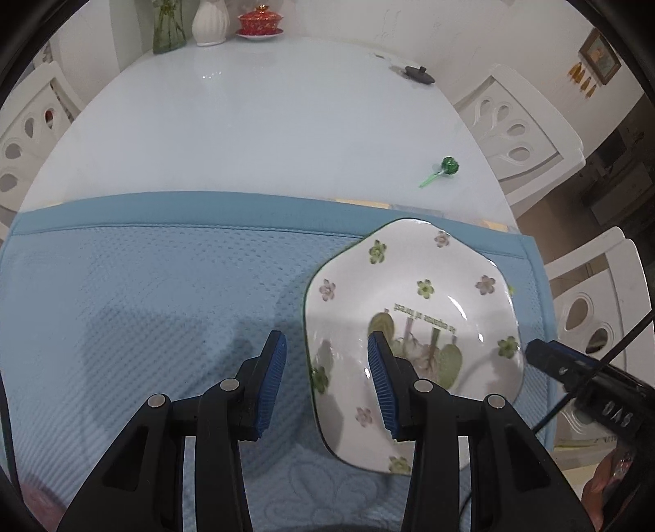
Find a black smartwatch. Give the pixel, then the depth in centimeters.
No black smartwatch in view, so I can't say.
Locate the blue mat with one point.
(142, 294)
